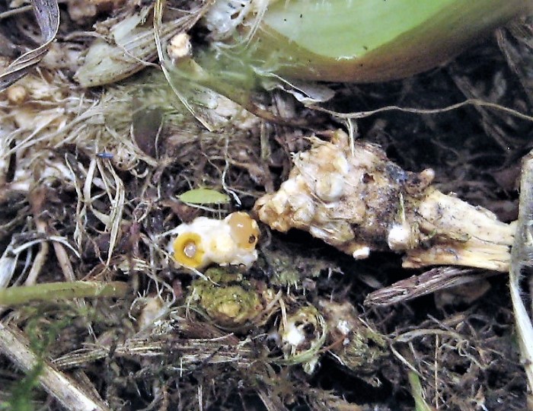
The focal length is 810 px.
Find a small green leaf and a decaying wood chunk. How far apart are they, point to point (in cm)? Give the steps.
Small green leaf: at (204, 196), depth ≈ 5.6 cm
Decaying wood chunk: at (382, 208), depth ≈ 5.4 cm
Gap in the image plane ≈ 1.2 cm
Depth gap = 5.6 − 5.4 = 0.2 cm
Straight-line distance = √(gap in the image plane² + depth gap²) = √(1.2² + 0.2²) = 1.2 cm
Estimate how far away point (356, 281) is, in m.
0.06
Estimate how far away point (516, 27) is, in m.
0.06
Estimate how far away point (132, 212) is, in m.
0.06
